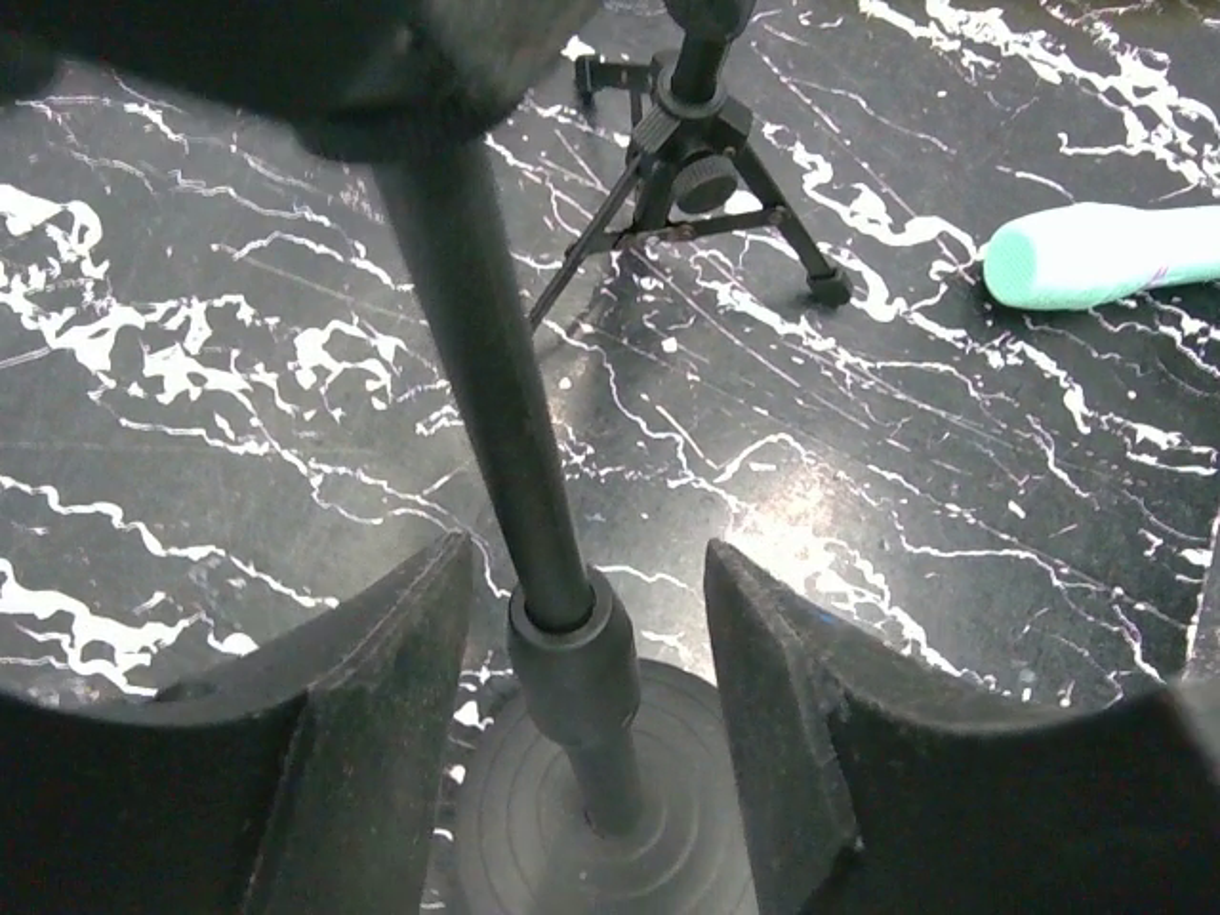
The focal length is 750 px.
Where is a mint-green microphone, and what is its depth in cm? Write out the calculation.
Position in the image: (1081, 256)
Edges: (1101, 204), (1101, 302)
Span in the image = 302 - 204 = 98 px
Physical span ≈ 4.1 cm
Depth = focal length · physical span / span in the image = 750 · 4.1 / 98 = 31.4 cm
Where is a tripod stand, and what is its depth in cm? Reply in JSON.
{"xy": [692, 151], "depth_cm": 24.3}
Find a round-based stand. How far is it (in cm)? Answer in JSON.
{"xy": [530, 858], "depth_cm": 26.4}
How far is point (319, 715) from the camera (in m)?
0.072
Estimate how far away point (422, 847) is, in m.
0.116
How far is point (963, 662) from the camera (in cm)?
30.2
